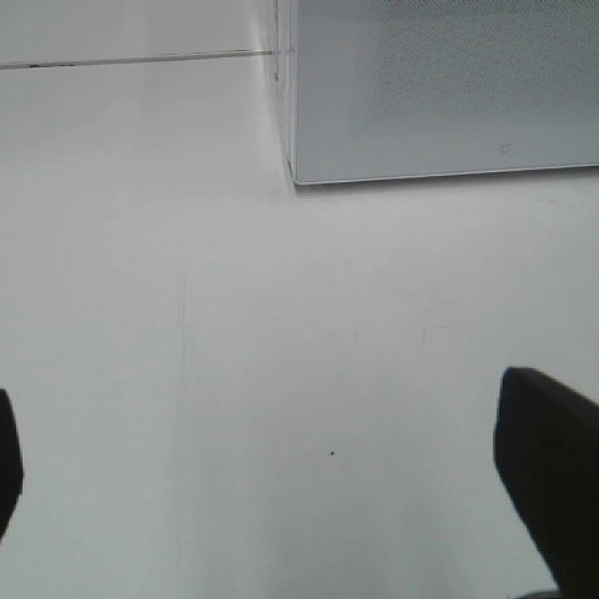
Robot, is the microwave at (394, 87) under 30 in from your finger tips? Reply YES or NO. YES
